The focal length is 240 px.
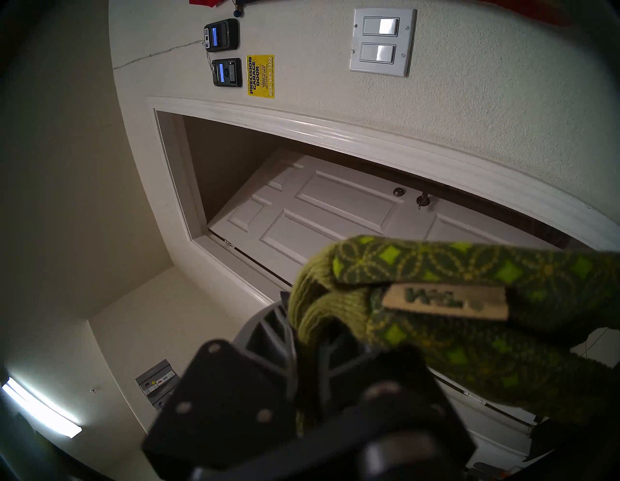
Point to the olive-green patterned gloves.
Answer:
(469, 301)

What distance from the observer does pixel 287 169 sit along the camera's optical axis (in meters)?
1.600

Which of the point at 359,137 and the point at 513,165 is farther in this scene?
the point at 359,137

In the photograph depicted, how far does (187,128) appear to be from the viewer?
3.884 ft

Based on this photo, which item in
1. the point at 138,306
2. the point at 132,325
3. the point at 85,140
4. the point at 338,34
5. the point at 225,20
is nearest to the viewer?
the point at 338,34

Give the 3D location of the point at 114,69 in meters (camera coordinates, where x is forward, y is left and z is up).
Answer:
(1.108, 1.172, 1.029)

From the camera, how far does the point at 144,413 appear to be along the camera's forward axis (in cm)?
119.2

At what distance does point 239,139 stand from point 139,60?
0.716 m

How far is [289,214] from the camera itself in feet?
4.581

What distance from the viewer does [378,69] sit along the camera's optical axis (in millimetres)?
385

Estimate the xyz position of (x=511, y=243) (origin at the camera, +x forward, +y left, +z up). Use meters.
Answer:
(1.008, -0.976, -0.022)

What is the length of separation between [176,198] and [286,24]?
114.5 cm

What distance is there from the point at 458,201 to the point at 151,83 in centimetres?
161.8

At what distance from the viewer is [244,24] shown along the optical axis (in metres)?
0.501

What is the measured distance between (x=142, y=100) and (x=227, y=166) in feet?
2.002

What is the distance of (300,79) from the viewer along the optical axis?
0.494 metres

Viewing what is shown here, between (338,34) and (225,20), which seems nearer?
(338,34)

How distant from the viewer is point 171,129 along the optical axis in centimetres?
108.6
